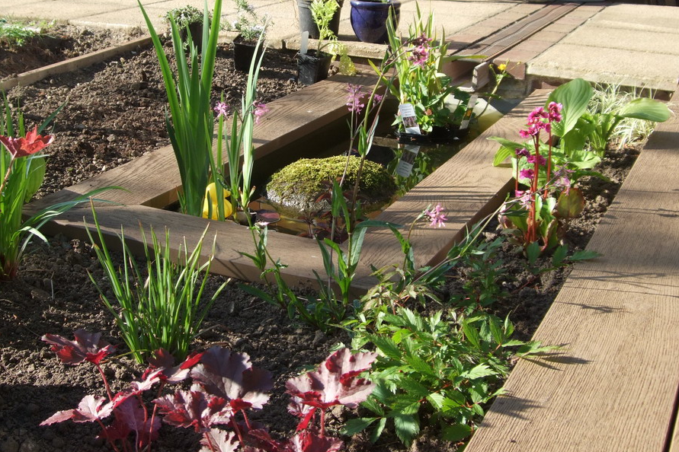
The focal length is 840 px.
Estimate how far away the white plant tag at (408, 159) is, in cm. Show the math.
Edge pixels: (412, 145), (401, 177)
Actual size ≈ 11.3 cm
Size in pixels = √((412 - 401)² + (177 - 145)²) = 34 px
Distance = focal length · actual size / size in pixels = 840 · 11.3 / 34 = 279.2 cm
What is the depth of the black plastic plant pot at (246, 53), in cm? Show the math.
Edge pixels: (244, 40), (235, 70)
Actual size ≈ 13.2 cm
Size in pixels = √((244 - 235)² + (70 - 40)²) = 31 px
Distance = focal length · actual size / size in pixels = 840 · 13.2 / 31 = 357.7 cm
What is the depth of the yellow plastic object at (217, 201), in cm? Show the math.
Edge pixels: (215, 182), (215, 220)
Actual size ≈ 10.1 cm
Size in pixels = 220 - 182 = 38 px
Distance = focal length · actual size / size in pixels = 840 · 10.1 / 38 = 223.3 cm
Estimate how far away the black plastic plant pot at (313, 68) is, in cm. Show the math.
Edge pixels: (310, 50), (310, 85)
Actual size ≈ 14.3 cm
Size in pixels = 85 - 50 = 35 px
Distance = focal length · actual size / size in pixels = 840 · 14.3 / 35 = 343.2 cm
